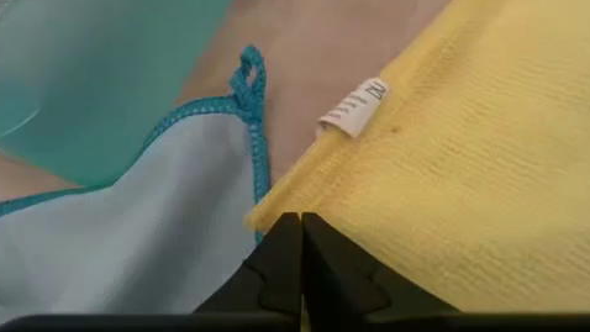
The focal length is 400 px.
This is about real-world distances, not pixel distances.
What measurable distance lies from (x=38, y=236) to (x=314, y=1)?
0.126 metres

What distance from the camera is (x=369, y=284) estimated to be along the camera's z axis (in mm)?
68

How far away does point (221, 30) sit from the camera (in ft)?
0.501

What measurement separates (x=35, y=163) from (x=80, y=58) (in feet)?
0.139

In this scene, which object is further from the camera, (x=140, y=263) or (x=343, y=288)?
(x=140, y=263)

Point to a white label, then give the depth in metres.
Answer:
(356,110), 0.115 metres

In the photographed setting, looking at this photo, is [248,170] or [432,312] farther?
[248,170]

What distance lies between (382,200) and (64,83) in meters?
0.120

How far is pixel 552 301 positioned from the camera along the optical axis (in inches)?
3.61

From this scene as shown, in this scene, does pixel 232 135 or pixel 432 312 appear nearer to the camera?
pixel 432 312

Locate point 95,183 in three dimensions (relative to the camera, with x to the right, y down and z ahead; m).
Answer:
(-0.069, 0.006, 0.133)

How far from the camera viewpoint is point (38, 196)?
0.132 metres

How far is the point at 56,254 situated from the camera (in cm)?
12.1

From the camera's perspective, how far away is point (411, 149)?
0.114 m

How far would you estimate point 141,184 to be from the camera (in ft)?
0.407

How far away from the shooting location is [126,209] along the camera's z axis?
0.399 feet

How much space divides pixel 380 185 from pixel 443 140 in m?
0.022

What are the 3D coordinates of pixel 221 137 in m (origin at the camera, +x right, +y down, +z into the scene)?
(-0.024, -0.009, 0.126)
